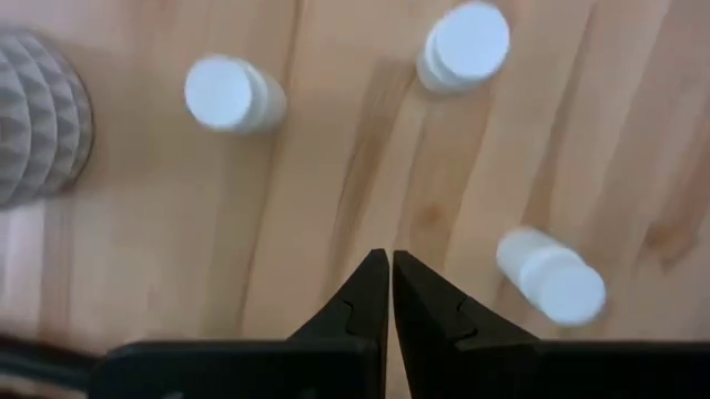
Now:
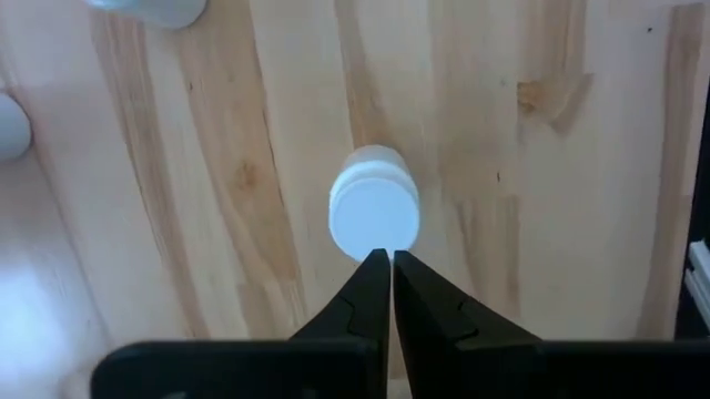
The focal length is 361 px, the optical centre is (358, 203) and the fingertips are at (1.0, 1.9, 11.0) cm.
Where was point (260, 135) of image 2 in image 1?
[456, 190]
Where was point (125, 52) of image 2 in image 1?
[389, 94]
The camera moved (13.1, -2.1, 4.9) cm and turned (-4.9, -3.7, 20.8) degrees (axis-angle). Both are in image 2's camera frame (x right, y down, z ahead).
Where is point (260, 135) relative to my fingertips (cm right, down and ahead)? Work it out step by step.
In image 1: (456, 190)
Lens distortion: small
Without the rotation = (456, 190) rotated by (4.9, 3.7, -20.8) degrees = (465, 120)
Parallax in x = 465 - 260 = 205 px
Pixels from centre = 465 - 358 = 107 px
Depth = (focal length * move right - pixels from centre * move ahead) / parallax = (361 * 13.1 - 107 * 4.9) / 205 = (4729.1 - 524.3) / 205 = 4204.8 / 205 = 20.5 cm
Right of the camera = (x - centre x) * depth / focal length = (260 - 358) * 20.5 / 361 = -5.6 cm
Down from the camera = (y - centre y) * depth / focal length = (135 - 203) * 20.5 / 361 = -3.9 cm
From the fingertips = (right, down, depth) - fingertips = (-5.6, -3.9, 20.5) - (1.0, 1.9, 11.0) = (-6.6, -5.8, 9.5) cm
Would the fingertips close on that exact spot? no
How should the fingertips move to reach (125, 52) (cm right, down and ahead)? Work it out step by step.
In image 1: (389, 94)
Lens distortion: small
Without the rotation = (389, 94) rotated by (4.9, 3.7, -20.8) degrees = (365, 51)
Parallax in x = 365 - 125 = 240 px
Pixels from centre = 365 - 358 = 7 px
Depth = (focal length * move right - pixels from centre * move ahead) / parallax = (361 * 13.1 - 7 * 4.9) / 240 = (4729.1 - 34.3) / 240 = 4694.8 / 240 = 19.6 cm
Right of the camera ≈ -12.8 cm
Down from the camera ≈ -8.3 cm
From the fingertips = (right, down, depth) - fingertips = (-12.8, -8.3, 19.6) - (1.0, 1.9, 11.0) = (-13.8, -10.2, 8.6) cm
Would the fingertips close on that exact spot? no
